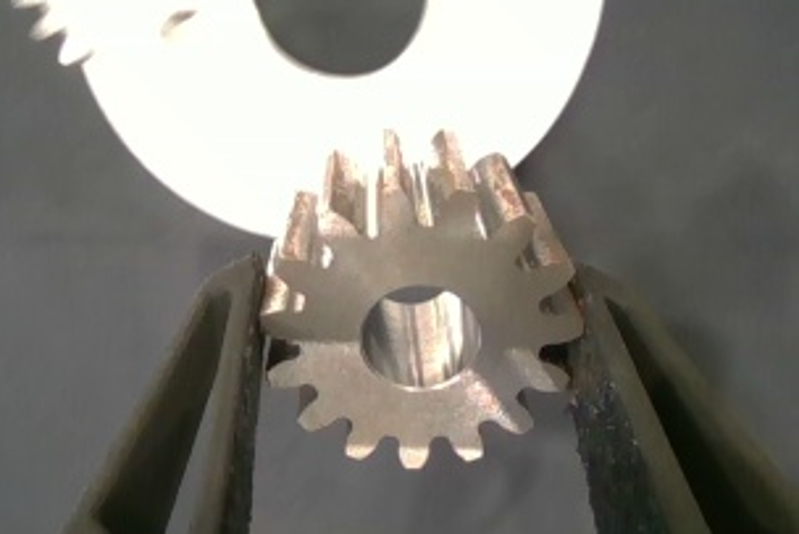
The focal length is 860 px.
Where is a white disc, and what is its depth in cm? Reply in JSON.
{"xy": [229, 117], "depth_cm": 23.3}
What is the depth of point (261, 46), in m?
0.228
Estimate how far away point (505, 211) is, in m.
0.105
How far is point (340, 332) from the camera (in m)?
0.109
